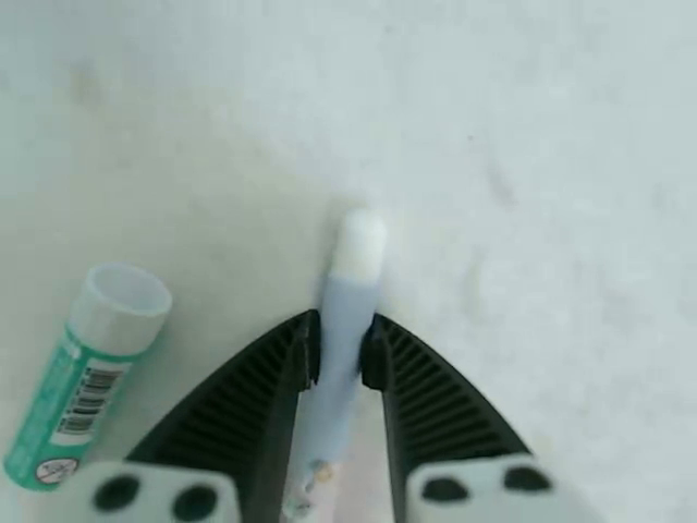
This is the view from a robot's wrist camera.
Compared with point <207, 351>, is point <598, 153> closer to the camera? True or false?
True.
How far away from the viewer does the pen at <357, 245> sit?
Close to 0.125 metres.
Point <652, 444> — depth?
About 0.131 metres from the camera.
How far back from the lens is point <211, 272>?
Approximately 0.132 metres.
